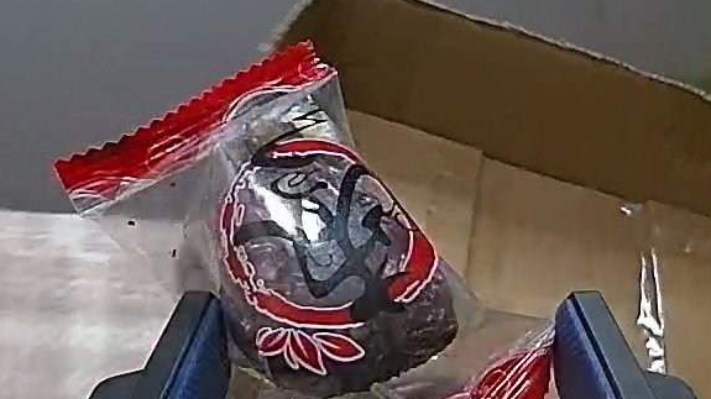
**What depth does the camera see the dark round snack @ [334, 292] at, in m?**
0.110 m

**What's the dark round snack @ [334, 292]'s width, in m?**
0.032 m

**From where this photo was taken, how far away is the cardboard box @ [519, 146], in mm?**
336 mm

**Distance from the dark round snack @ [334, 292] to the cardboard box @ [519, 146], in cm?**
23.5 cm

